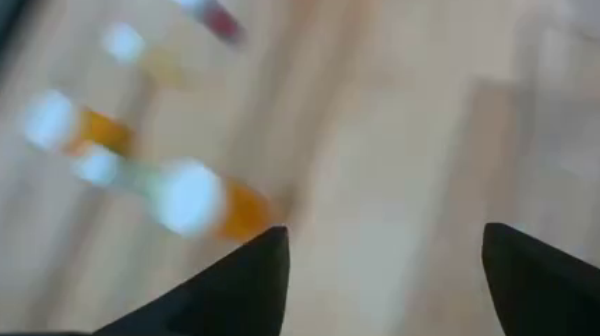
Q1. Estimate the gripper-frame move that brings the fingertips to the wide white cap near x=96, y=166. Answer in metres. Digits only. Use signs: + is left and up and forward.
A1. +0.184, -0.053, +0.201

